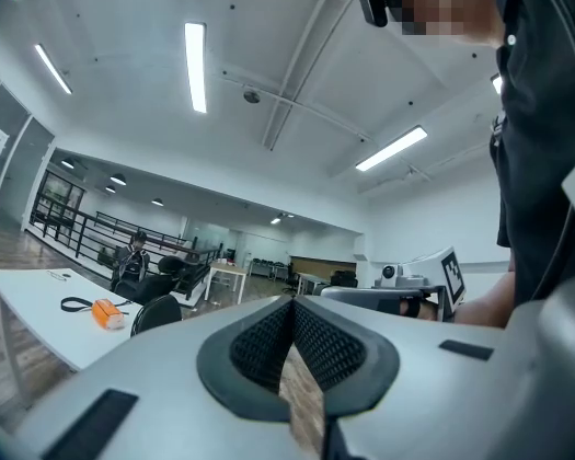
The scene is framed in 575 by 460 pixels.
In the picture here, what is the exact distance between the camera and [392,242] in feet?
10.330

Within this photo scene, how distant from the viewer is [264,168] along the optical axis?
325.9cm

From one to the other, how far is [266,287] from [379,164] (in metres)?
5.258

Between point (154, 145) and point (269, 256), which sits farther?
point (269, 256)

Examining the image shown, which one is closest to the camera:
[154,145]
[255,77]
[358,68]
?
[358,68]

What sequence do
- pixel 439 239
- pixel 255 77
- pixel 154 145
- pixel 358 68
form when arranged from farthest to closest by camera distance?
pixel 154 145
pixel 439 239
pixel 255 77
pixel 358 68

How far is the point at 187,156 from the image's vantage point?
9.048 ft

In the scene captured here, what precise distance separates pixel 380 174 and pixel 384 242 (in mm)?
1515

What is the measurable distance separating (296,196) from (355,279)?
7.910 ft

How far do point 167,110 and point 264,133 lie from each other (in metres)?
2.250

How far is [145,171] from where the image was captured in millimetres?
2483

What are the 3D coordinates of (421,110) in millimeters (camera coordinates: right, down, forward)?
(1758, -1532, 1450)

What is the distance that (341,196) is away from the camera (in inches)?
149.44

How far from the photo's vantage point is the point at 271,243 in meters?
5.948

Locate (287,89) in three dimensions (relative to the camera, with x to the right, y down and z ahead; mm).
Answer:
(-6, -2050, 1912)

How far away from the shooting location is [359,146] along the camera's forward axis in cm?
270.6

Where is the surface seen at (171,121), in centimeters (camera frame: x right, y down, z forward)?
(-250.6, -227.4, 264.1)

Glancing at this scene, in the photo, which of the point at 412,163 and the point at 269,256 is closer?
the point at 412,163

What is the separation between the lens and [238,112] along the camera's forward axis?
99.04 inches

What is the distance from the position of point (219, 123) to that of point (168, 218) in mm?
3587

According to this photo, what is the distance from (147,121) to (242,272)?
13.154 ft

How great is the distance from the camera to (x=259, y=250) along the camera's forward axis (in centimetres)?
578.9
